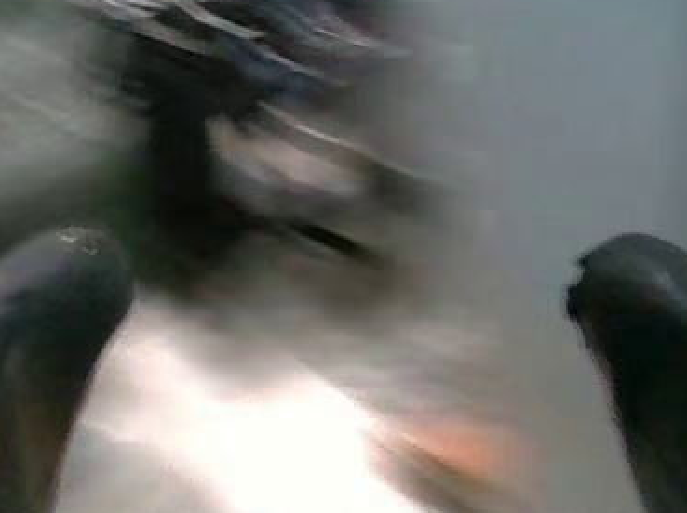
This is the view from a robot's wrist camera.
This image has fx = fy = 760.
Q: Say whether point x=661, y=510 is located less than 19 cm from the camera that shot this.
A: yes
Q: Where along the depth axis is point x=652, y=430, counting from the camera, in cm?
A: 8.7
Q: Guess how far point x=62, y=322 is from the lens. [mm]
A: 79
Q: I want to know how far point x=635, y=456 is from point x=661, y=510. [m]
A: 0.007
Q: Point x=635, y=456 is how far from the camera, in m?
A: 0.094
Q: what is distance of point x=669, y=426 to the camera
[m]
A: 0.083
